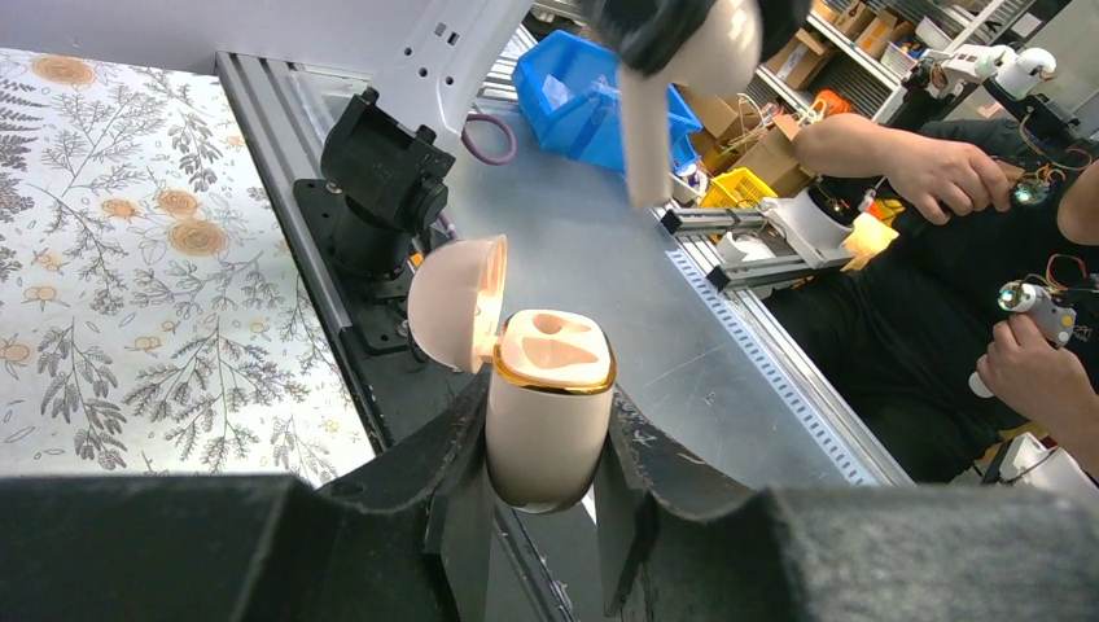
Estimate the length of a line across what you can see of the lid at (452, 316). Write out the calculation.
True size ≈ 2.6 cm
Opposite edges: (446, 364), (463, 240)
Apparent size = sqrt((463 - 446)^2 + (364 - 240)^2) = 125 px
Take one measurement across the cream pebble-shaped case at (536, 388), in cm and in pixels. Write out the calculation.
True size ≈ 5.4 cm
Opposite edges: (458, 241), (589, 485)
Apparent size = sqrt((589 - 458)^2 + (485 - 241)^2) = 277 px
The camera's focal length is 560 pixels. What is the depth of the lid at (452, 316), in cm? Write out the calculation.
Depth = focal length * true size / apparent size = 560 * 2.6 / 125 = 11.6 cm
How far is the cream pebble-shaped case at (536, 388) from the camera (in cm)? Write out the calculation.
Depth = focal length * true size / apparent size = 560 * 5.4 / 277 = 10.9 cm
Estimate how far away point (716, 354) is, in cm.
66.4
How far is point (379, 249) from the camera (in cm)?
45.5
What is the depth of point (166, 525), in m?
0.032
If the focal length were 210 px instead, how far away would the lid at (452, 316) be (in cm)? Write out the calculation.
Depth = focal length * true size / apparent size = 210 * 2.6 / 125 = 4.4 cm
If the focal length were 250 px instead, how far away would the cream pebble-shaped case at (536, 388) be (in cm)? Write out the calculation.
Depth = focal length * true size / apparent size = 250 * 5.4 / 277 = 4.9 cm
